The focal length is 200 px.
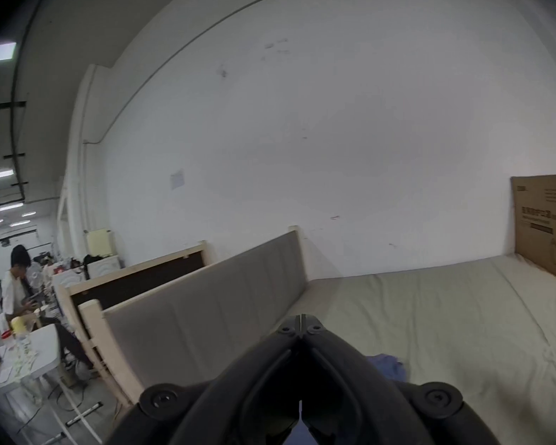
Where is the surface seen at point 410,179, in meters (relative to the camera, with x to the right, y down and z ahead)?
(0.764, -0.264, 0.991)

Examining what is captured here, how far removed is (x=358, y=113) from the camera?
1.068 meters

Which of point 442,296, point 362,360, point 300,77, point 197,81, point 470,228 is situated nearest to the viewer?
point 362,360

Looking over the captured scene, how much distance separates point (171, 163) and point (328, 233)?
1.641 m

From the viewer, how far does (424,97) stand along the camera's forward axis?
2.829ft

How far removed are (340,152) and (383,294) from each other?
2.782 feet

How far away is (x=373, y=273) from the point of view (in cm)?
114.5

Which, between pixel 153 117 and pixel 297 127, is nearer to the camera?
pixel 297 127

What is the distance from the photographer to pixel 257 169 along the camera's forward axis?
140.2cm

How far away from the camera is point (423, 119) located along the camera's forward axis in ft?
2.945

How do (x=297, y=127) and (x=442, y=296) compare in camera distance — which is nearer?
(x=442, y=296)

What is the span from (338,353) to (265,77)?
5.551ft

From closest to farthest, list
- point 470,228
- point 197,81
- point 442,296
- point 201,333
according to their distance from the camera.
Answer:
1. point 201,333
2. point 442,296
3. point 470,228
4. point 197,81

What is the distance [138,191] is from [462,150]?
10.342 feet

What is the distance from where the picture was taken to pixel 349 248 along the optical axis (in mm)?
1195

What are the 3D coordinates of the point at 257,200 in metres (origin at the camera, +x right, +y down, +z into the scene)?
(-0.147, -0.156, 1.431)

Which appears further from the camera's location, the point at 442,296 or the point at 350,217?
the point at 350,217

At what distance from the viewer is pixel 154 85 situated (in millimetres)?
1901

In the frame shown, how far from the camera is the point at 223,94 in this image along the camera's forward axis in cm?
145.7

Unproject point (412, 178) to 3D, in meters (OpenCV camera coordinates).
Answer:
(0.777, -0.273, 0.982)

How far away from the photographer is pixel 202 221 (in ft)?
5.545

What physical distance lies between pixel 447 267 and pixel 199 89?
94.71 inches

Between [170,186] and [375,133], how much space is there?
6.036 ft
